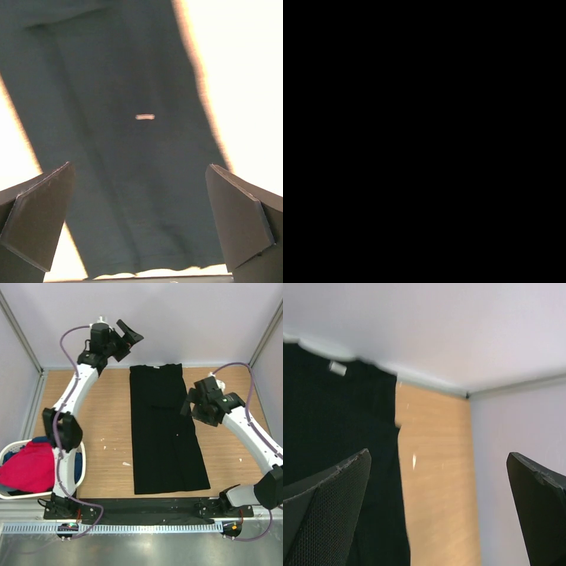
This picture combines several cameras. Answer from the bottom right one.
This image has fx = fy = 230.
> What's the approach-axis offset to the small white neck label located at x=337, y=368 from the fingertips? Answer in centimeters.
About 27 centimeters.
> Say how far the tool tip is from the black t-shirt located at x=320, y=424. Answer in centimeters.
About 31 centimeters.
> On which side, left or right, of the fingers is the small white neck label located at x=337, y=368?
Left.
